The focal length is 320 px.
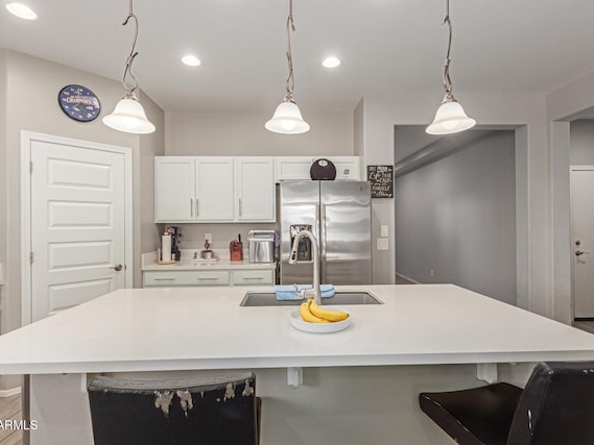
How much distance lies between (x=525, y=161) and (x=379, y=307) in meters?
3.08

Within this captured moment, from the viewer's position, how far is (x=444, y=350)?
1.07 m

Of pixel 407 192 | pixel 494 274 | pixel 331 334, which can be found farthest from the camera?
pixel 407 192

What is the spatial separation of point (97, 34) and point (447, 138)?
460 cm

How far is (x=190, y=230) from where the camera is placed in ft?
13.0

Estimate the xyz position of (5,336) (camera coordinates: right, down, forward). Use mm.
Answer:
(-1116, 436, 1234)

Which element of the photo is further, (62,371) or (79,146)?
(79,146)

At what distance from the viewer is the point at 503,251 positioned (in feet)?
13.5

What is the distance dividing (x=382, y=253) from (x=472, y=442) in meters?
2.56

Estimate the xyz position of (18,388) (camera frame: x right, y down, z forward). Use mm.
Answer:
(-2201, 1311, 2544)

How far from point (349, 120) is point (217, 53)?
1.97m

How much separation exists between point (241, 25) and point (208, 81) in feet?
3.33

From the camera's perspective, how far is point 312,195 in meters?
3.25

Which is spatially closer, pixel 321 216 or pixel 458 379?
pixel 458 379

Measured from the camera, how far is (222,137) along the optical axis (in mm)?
4083

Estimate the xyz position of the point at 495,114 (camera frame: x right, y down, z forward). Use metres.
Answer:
(2.17, -1.19, 3.53)

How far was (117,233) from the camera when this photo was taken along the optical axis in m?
3.17

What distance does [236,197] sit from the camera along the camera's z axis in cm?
370

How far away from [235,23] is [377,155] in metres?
1.92

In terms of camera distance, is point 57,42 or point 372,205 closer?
point 57,42

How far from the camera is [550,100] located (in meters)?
3.48

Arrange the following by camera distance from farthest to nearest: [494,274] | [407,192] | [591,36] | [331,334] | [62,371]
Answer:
1. [407,192]
2. [494,274]
3. [591,36]
4. [331,334]
5. [62,371]

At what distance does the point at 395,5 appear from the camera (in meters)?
2.08
